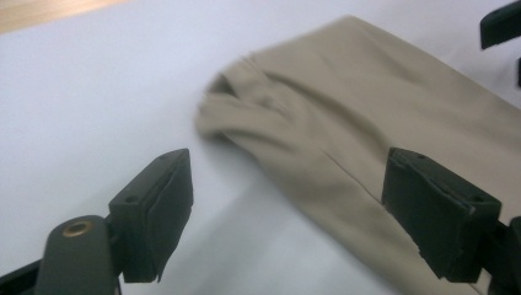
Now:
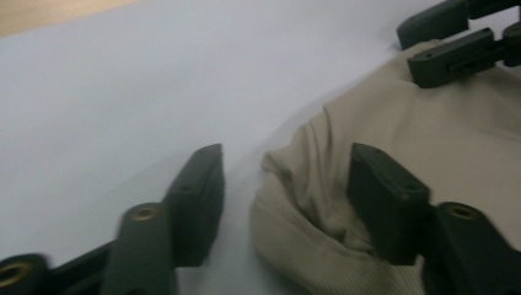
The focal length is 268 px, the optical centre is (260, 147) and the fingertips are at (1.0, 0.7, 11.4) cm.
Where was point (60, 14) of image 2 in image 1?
[61, 10]
